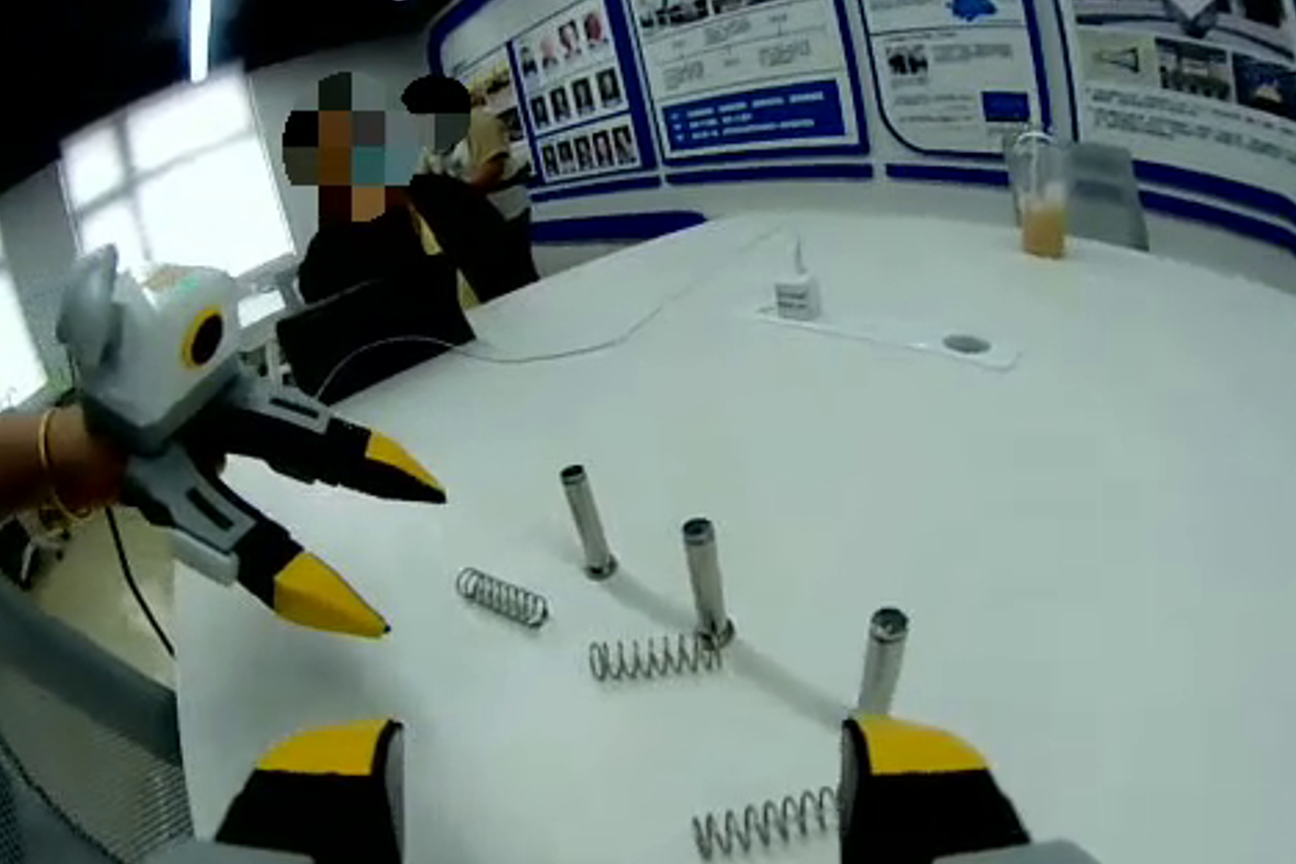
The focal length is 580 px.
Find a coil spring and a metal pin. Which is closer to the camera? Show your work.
Coil spring: at (666, 654), depth ≈ 22.4 cm
Metal pin: at (599, 563), depth ≈ 27.9 cm
Compare the depths: 22.4 < 27.9
Answer: coil spring
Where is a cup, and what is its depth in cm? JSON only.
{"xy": [1037, 156], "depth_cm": 55.2}
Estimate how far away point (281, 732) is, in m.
0.22
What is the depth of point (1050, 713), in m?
0.15
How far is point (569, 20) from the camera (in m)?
2.68
